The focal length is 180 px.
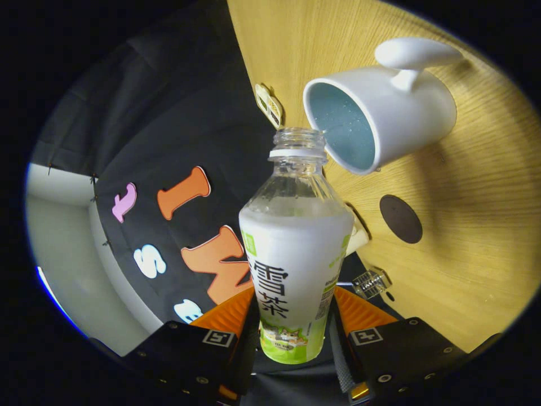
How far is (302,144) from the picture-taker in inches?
3.39

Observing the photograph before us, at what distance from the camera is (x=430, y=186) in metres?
0.16

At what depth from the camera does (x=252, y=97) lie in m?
0.76

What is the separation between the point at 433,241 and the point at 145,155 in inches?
47.66

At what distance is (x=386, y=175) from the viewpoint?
235mm

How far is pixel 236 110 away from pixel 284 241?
0.88 metres

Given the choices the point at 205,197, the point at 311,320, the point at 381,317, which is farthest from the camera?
the point at 205,197

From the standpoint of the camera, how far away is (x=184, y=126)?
2.633 feet

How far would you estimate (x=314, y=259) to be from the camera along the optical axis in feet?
0.25

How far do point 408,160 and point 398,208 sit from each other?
0.11 metres

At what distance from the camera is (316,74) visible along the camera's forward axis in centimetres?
24.3

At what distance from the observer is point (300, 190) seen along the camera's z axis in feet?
0.28

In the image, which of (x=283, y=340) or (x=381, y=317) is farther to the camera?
(x=283, y=340)

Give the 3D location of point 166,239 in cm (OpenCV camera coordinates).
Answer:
(-49.8, 18.8, 76.1)

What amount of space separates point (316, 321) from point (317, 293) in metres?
0.03

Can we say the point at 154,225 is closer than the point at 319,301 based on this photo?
No

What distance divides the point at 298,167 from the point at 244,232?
45 millimetres

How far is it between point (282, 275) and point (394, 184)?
9.47 inches

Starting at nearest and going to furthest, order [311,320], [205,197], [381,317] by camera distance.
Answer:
[381,317]
[311,320]
[205,197]

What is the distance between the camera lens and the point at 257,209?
85mm

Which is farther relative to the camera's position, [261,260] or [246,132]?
[246,132]

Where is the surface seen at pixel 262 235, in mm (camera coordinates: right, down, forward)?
(-4, 16, 79)

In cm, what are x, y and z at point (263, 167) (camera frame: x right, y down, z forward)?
(-3.0, -16.1, 71.5)
